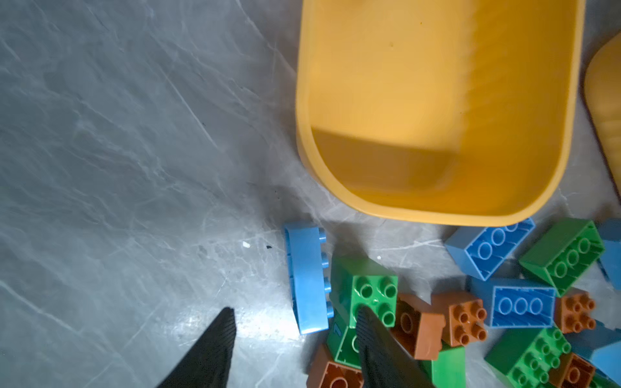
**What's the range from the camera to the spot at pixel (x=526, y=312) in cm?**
roughly 19.0 centimetres

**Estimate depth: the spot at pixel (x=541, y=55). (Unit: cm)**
roughly 13.9 centimetres

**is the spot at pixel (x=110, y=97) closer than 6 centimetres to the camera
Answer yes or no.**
no

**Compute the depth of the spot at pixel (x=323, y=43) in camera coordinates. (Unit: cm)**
roughly 16.0 centimetres

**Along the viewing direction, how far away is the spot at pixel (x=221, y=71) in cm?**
roughly 15.3 centimetres

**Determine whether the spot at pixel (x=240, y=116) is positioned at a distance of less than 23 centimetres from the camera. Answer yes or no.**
yes

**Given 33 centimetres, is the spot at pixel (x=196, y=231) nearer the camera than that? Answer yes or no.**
yes

